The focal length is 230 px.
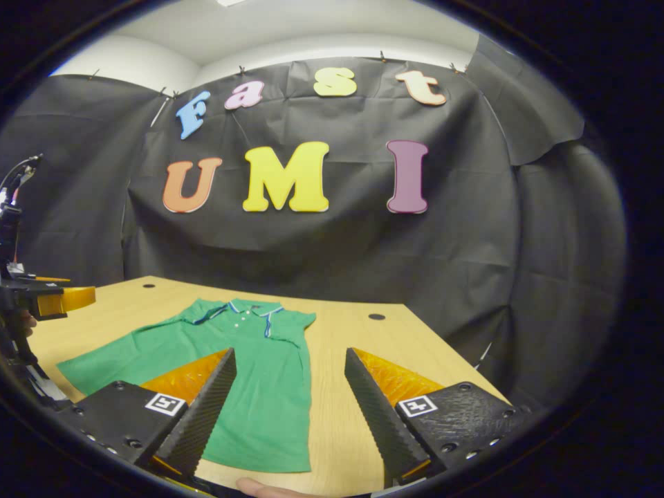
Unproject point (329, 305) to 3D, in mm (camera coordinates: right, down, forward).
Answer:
(-4, 215, 723)

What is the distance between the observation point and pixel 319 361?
37.7 cm

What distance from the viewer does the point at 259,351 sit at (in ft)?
1.260

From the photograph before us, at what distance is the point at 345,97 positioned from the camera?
2.395 ft

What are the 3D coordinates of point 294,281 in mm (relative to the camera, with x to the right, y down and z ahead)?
(-139, 139, 822)

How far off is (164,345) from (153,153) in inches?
44.48

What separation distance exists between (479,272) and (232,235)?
953mm

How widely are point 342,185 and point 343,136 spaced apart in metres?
0.230

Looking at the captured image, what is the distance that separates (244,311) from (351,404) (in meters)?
0.422

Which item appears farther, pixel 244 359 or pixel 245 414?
pixel 244 359

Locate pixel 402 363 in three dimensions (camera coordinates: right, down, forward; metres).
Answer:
(0.155, 0.257, 0.375)

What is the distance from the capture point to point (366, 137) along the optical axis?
0.733 m

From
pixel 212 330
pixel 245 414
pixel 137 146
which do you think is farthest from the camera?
pixel 137 146

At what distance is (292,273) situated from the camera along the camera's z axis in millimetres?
818

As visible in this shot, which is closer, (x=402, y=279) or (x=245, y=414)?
(x=245, y=414)

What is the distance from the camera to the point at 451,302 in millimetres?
689

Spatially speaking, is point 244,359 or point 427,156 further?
point 427,156

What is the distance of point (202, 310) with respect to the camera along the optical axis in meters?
0.507

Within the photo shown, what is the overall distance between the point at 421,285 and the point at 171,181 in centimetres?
118.6

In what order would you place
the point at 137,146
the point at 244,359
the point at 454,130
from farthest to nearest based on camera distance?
the point at 137,146, the point at 454,130, the point at 244,359

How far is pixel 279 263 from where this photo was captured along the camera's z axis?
812 millimetres

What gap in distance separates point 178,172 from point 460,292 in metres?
1.318

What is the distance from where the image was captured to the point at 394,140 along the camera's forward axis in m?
0.715
